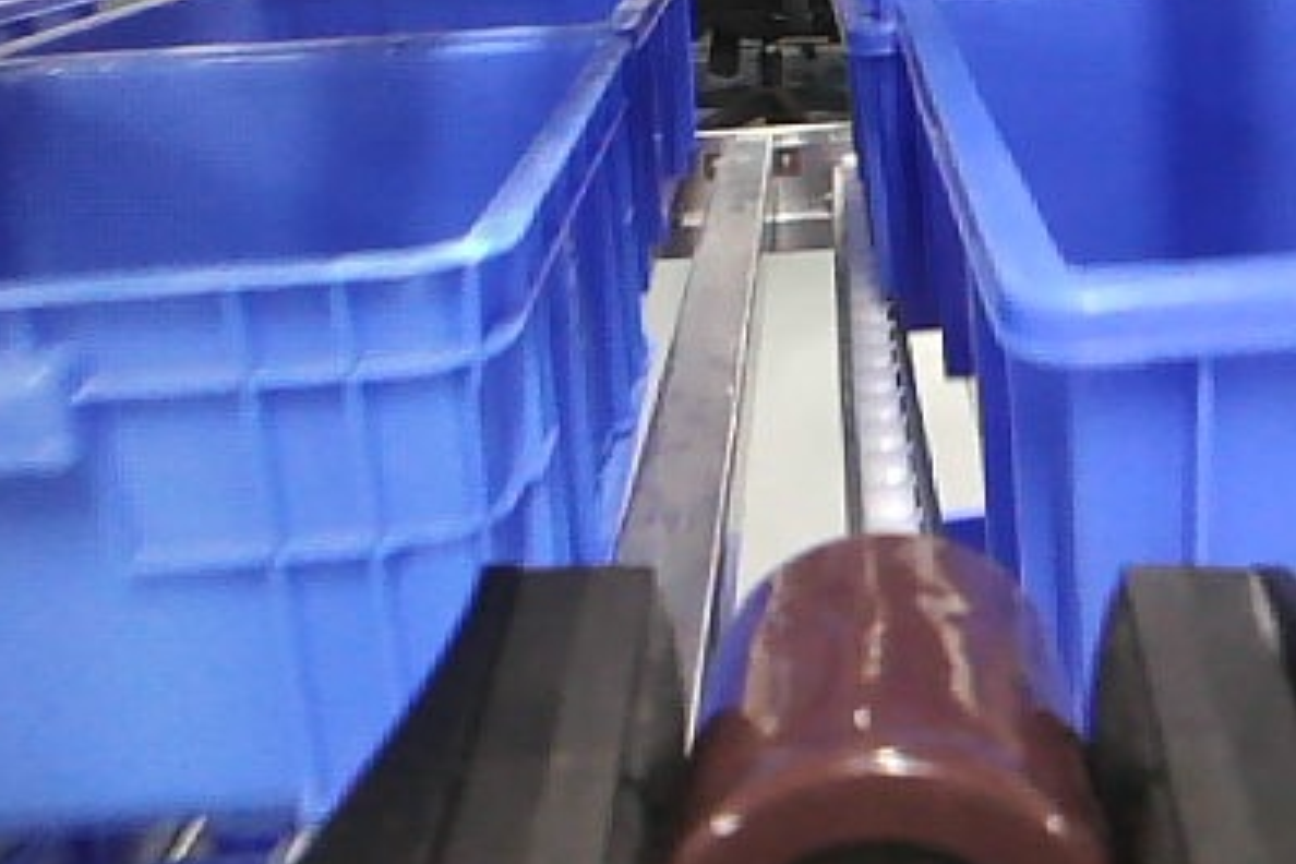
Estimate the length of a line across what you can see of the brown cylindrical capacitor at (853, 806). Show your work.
Real span ≈ 2.2 cm
Edges: (682, 806), (1098, 806)
Apparent span = 1098 - 682 = 416 px
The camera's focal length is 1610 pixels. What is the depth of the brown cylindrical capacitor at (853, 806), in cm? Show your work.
Distance = focal length · real span / apparent span = 1610 · 2.2 / 416 = 8.5 cm
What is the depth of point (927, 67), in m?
0.578
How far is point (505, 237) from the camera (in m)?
0.432
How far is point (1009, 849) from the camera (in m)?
0.083
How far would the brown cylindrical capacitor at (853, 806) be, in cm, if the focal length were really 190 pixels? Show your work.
Distance = focal length · real span / apparent span = 190 · 2.2 / 416 = 1.0 cm
